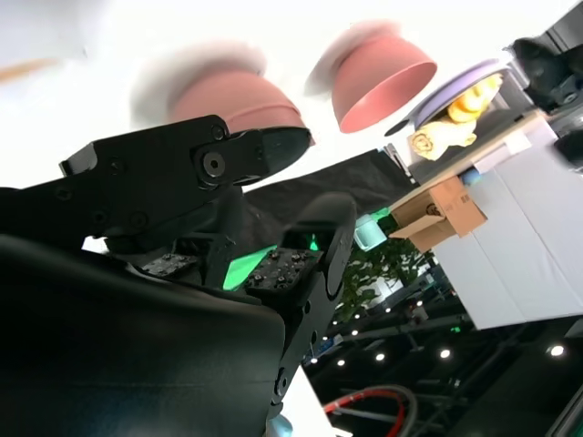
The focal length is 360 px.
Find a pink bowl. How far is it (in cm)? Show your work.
Location: (387, 70)
Opposite edges: (334, 111), (418, 48)
Span in the image = √((418 − 334)² + (111 − 48)²) = 105 px
True span ≈ 9.6 cm
Depth = focal length × true span / span in the image = 360 × 9.6 / 105 = 32.9 cm
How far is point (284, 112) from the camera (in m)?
0.258
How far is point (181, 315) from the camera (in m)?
0.067
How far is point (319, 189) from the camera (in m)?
0.985
